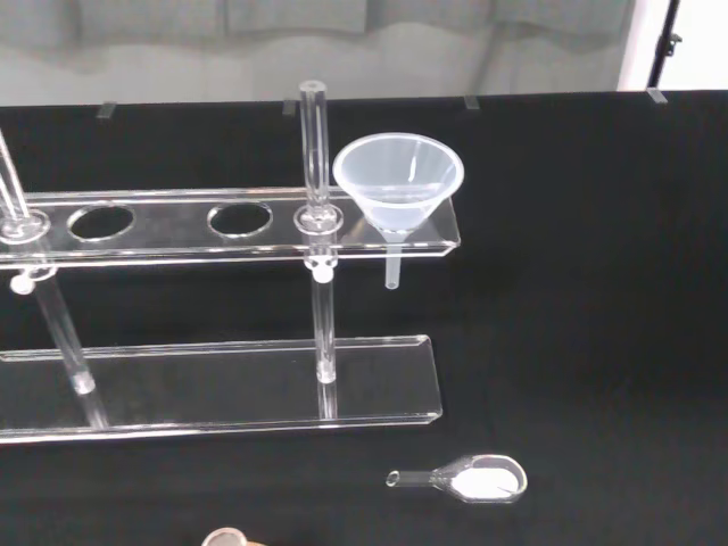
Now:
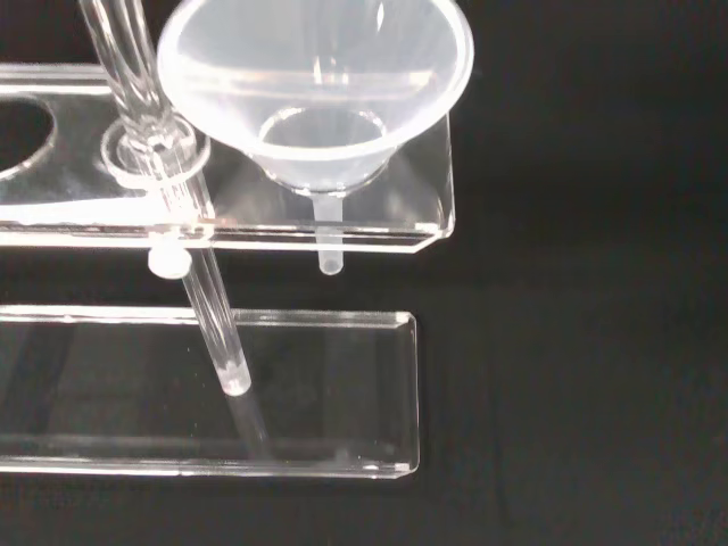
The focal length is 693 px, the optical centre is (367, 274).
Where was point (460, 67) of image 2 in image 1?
[456, 179]
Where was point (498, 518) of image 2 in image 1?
[491, 438]
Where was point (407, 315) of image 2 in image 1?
[425, 336]
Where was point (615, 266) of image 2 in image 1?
[548, 306]
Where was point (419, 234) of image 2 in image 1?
[444, 246]
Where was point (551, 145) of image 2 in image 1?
[502, 241]
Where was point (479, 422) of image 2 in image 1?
[474, 391]
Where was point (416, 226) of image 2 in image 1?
[442, 242]
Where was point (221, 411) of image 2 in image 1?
[318, 393]
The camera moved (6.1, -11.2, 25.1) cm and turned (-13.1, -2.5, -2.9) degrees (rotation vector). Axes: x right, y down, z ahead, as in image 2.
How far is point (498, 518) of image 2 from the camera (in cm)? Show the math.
In image 1: (491, 438)
Lens distortion: small
Without the rotation = (491, 438) rotated by (13.1, 2.5, 2.9) degrees = (514, 284)
Parallax in y = 284 - 518 = -234 px
Pixels from centre = 284 - 274 = 10 px
Depth = (focal length * move down - pixels from centre * move ahead) / parallax = (693 * (-11.2) - 10 * 25.1) / (-234) = (-7761.6 - 251) / (-234) = -8012.6 / (-234) = 34.2 cm
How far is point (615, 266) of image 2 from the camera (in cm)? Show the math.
In image 1: (548, 306)
Lens distortion: small
Without the rotation = (548, 306) rotated by (13.1, 2.5, 2.9) degrees = (586, 156)
Parallax in y = 156 - 266 = -110 px
Pixels from centre = 156 - 274 = -118 px
Depth = (focal length * move down - pixels from centre * move ahead) / parallax = (693 * (-11.2) - (-118) * 25.1) / (-110) = (-7761.6 - (-2961.8)) / (-110) = -4799.8 / (-110) = 43.6 cm
